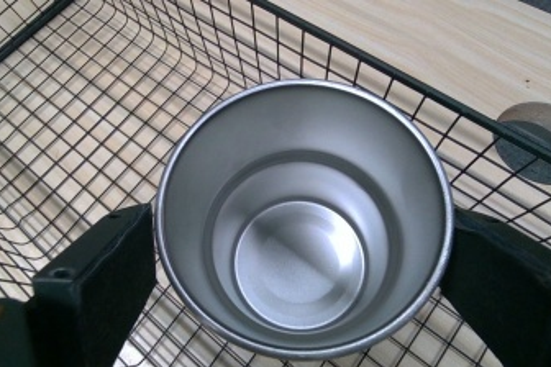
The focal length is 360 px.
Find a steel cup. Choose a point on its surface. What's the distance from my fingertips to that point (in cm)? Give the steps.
Where the fingertips would meet: pixel (288, 217), depth ≈ 11.2 cm
Steel cup: pixel (304, 217), depth ≈ 12.3 cm
Ahead = object depth - fingertip depth = 12.3 - 11.2 = 1.1 cm
Right of the fingertips ≈ 0.6 cm
Down from the fingertips ≈ 0.1 cm
Straight-line distance = √(ahead² + right² + down²) = √(1.1² + 0.6² + 0.1²) = 1.3 cm
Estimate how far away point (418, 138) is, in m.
0.09
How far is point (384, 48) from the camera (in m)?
0.22
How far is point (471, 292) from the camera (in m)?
0.08
